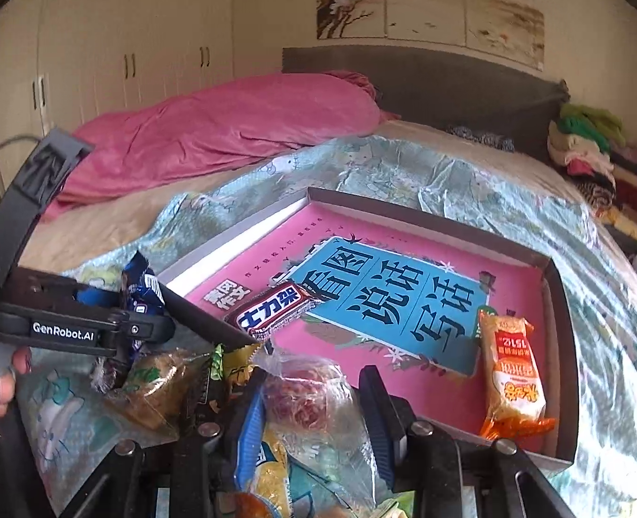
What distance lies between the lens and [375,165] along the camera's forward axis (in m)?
0.564

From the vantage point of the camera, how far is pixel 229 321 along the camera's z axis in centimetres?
17.6

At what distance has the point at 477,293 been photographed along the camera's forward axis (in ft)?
0.738

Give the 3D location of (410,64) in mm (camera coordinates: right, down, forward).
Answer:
(631, -1392, 1618)

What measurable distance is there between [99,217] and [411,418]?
582mm

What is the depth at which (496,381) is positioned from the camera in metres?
0.122

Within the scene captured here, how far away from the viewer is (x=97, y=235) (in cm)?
35.5

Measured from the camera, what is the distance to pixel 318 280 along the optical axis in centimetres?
24.2

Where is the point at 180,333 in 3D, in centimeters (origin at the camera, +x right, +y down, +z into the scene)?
(-9.7, 5.0, 18.1)

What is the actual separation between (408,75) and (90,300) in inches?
84.45

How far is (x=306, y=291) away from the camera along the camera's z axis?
0.227 m

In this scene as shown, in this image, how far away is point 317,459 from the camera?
0.347ft

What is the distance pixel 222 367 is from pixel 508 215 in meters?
0.496

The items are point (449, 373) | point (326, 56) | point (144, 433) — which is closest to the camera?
point (144, 433)

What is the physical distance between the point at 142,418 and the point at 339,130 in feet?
2.978

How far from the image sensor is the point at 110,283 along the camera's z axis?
23.9 cm

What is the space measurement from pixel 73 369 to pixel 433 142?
1.228 meters

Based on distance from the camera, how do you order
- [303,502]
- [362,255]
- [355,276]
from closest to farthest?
1. [303,502]
2. [355,276]
3. [362,255]

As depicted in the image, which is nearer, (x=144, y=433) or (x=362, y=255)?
(x=144, y=433)

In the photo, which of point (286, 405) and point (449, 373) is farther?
point (449, 373)

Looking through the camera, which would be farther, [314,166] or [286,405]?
[314,166]

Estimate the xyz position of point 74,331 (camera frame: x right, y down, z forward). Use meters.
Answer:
(-0.134, 0.034, 0.111)

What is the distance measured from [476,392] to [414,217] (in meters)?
0.204
